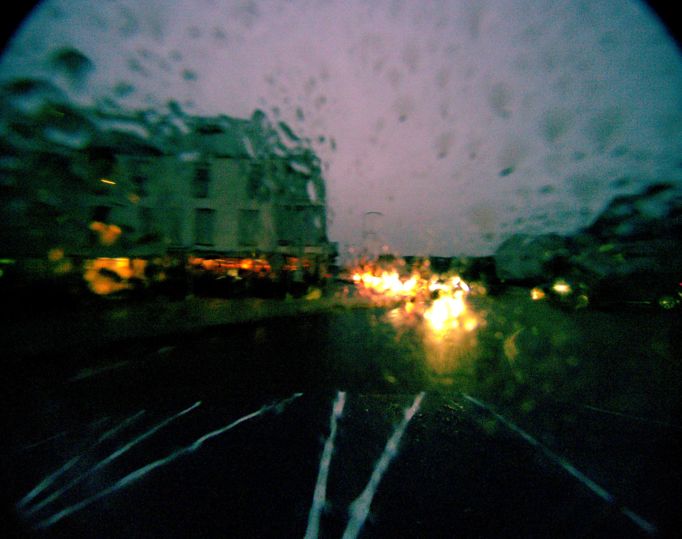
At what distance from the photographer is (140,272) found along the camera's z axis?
1889 cm

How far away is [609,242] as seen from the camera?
3221 centimetres

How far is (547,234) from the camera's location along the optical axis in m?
46.9

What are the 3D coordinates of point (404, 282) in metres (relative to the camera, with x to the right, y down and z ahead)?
(6.96, 1.11, 26.63)

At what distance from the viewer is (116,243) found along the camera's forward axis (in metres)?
15.5

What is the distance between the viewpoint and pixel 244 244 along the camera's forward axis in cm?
1601

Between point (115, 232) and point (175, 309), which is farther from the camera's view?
point (115, 232)

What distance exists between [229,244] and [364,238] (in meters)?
15.1

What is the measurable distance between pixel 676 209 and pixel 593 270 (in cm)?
1027

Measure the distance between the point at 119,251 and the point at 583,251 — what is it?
205 feet

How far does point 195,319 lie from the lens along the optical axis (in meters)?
7.94

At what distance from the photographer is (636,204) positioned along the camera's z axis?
29.6 m

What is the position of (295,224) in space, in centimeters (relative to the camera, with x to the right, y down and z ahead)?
(-310, -320, 1594)

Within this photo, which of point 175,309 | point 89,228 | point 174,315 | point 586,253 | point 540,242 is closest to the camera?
point 174,315

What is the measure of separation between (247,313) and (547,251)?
5197cm

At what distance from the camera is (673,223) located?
27.2 meters

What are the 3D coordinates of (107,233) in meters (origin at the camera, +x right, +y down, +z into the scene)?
(-15.42, -2.56, 15.72)

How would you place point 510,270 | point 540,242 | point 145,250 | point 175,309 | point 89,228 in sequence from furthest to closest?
1. point 510,270
2. point 540,242
3. point 89,228
4. point 145,250
5. point 175,309

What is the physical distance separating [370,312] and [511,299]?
34.6ft

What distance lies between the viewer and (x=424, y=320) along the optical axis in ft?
26.7

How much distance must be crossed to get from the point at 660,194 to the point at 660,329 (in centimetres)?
4491

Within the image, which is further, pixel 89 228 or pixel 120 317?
pixel 89 228

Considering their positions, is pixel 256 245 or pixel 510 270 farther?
pixel 510 270
